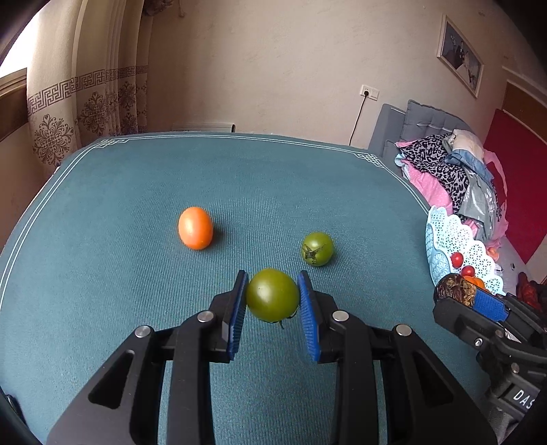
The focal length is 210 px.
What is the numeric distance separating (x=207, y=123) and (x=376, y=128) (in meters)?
1.310

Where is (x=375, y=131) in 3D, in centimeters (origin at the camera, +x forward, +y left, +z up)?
(146.9, -85.9, 77.0)

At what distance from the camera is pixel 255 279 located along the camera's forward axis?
0.361ft

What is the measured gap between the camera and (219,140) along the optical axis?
406 mm

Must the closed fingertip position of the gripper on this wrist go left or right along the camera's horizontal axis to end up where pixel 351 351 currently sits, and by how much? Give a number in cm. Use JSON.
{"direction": "right", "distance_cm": 2.7}

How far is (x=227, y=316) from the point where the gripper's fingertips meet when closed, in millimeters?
54

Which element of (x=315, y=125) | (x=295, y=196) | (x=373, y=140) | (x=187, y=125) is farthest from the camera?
(x=373, y=140)

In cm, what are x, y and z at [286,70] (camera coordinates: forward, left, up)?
(107.8, -9.5, 98.2)

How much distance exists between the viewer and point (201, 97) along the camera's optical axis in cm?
108.9

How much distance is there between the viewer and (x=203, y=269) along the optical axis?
0.188 meters

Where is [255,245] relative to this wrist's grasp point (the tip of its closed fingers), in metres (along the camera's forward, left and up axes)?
(0.092, 0.016, 0.013)

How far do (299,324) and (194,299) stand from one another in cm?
9.3

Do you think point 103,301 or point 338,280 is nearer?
point 103,301

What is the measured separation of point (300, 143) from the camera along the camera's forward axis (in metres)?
0.475

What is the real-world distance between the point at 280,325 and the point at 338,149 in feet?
1.537

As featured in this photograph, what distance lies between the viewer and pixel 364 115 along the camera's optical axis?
4.570 ft

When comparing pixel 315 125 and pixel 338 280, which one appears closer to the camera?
pixel 338 280

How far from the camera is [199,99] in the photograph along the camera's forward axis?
1097 millimetres

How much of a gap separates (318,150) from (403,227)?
0.861ft

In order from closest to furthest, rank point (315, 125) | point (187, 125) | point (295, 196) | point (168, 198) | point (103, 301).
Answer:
point (103, 301) → point (168, 198) → point (295, 196) → point (187, 125) → point (315, 125)

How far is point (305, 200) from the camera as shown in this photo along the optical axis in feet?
0.986

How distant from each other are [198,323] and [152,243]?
6.06 inches

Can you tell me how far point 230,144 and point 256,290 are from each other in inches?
14.19

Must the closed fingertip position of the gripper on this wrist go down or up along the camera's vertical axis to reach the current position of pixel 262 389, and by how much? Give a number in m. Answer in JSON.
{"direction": "down", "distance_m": 0.087}

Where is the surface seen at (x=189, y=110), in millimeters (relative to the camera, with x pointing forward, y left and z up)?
(1124, 522, 729)

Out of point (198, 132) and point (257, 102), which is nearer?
point (198, 132)

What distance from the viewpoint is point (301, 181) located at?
339mm
